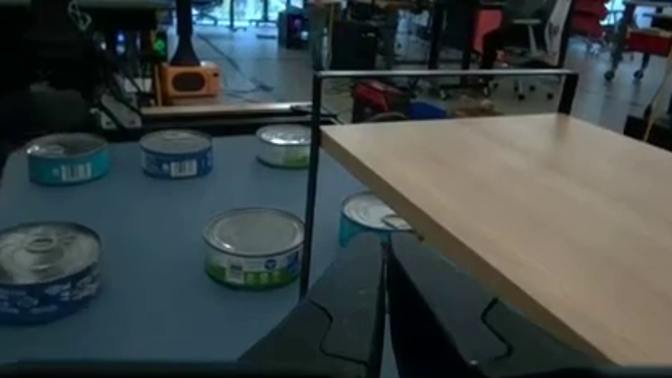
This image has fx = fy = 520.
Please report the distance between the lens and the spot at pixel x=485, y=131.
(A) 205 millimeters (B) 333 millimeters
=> B
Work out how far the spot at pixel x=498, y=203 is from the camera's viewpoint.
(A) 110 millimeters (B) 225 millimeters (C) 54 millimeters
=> B
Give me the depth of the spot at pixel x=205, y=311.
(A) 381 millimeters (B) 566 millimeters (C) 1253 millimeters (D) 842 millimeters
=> A
